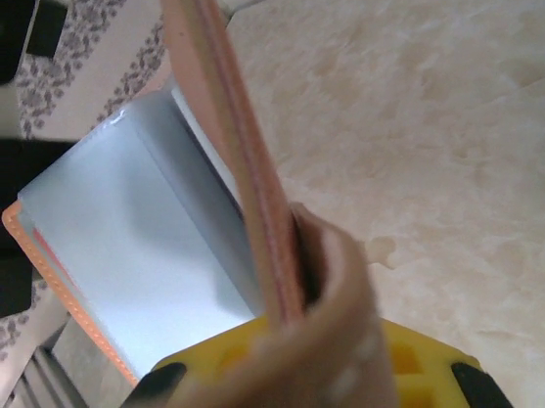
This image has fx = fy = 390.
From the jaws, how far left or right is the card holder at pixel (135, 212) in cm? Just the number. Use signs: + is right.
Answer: -5
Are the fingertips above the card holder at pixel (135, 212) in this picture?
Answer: no
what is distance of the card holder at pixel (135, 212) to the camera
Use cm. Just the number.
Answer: 11
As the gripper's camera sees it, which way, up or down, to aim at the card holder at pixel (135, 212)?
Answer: up
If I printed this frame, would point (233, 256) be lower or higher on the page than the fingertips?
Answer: higher
